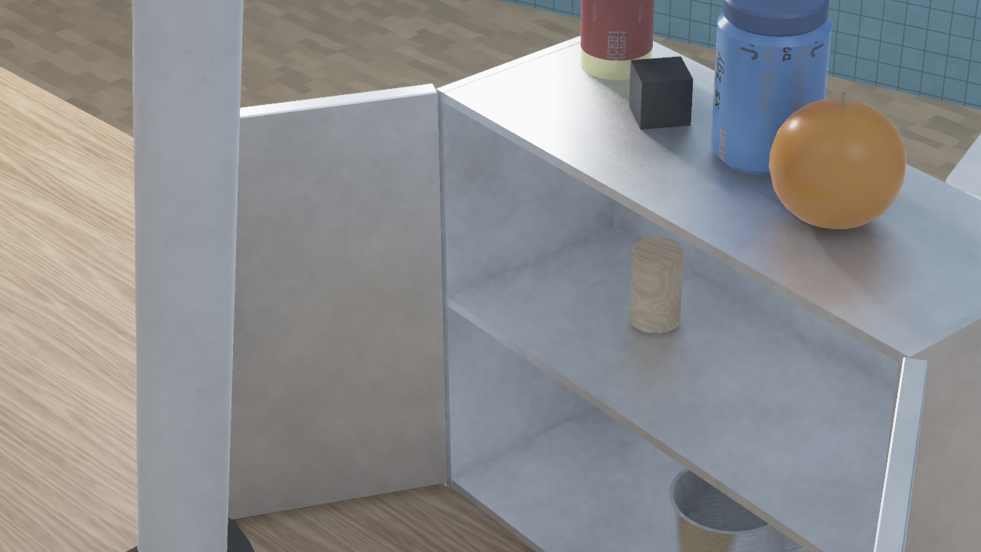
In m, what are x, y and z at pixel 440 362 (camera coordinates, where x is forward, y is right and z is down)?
(1.522, -0.038, 0.065)

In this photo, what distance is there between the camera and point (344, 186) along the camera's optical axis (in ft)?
4.666

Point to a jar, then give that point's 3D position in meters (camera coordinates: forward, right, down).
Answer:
[766, 74], at (1.254, 0.171, -0.125)

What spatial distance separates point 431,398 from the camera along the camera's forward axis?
5.044 ft

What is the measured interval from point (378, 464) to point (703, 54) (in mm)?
2624

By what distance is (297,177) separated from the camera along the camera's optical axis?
140.9 centimetres

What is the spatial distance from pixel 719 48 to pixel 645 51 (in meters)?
0.144

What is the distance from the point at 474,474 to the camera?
5.202 ft

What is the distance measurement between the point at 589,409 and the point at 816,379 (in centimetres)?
29.6

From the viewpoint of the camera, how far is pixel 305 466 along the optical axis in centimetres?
153.9

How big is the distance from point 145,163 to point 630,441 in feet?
2.112

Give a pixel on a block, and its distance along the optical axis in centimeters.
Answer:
[661, 93], 134.1 centimeters

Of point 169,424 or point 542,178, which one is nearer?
point 169,424

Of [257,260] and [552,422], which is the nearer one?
[257,260]

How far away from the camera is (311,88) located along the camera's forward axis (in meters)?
3.944

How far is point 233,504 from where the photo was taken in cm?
154.0

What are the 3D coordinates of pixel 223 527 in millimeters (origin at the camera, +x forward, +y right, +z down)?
(1273, -168, 158)

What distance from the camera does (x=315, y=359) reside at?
149.1 cm

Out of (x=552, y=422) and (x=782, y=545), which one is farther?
(x=552, y=422)
